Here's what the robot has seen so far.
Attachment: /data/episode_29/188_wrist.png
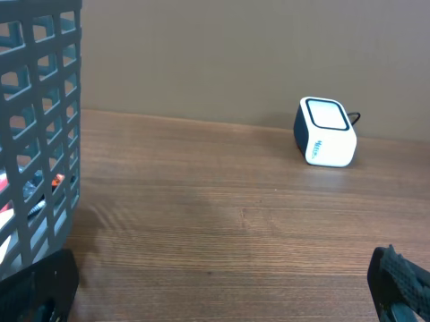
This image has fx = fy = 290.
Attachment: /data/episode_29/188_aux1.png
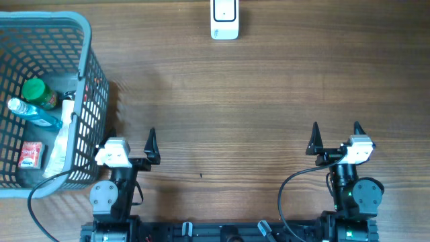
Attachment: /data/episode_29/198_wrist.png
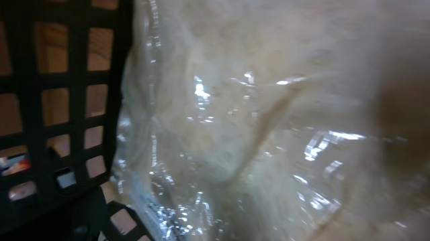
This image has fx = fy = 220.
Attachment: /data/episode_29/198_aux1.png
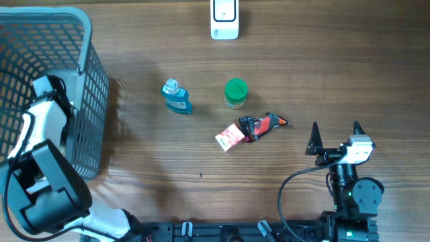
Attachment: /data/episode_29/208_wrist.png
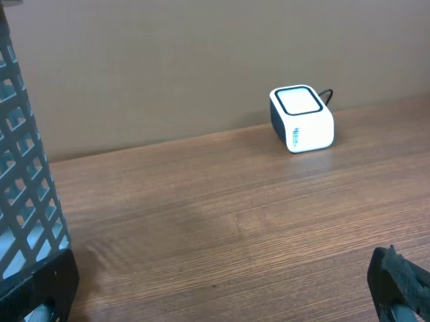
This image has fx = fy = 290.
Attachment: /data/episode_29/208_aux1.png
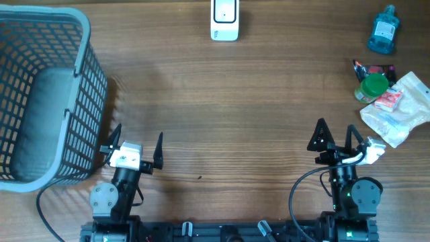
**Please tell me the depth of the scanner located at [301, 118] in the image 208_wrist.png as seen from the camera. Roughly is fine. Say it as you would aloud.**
Fifty centimetres

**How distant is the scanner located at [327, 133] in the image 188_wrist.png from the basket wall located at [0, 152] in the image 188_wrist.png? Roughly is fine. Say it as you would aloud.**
Forty-five centimetres

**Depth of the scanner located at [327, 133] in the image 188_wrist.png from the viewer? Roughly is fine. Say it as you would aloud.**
Forty-nine centimetres

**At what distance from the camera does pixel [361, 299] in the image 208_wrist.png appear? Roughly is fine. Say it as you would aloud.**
Twenty-six centimetres

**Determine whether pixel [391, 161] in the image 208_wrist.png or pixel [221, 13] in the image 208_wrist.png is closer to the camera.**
Pixel [391, 161] in the image 208_wrist.png

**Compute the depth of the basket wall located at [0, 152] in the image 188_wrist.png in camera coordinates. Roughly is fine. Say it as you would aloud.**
Sixteen centimetres

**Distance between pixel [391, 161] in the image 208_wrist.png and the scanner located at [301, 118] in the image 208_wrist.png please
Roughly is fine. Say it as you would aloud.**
Sixteen centimetres

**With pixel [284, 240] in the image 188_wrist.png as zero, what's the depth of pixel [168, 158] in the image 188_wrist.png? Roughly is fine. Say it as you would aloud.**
Thirteen centimetres

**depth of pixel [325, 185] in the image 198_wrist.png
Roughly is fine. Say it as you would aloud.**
Nine centimetres

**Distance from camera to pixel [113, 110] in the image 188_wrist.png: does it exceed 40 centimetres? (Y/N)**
Y

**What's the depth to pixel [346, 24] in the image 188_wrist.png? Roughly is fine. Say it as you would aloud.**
Fifty-five centimetres

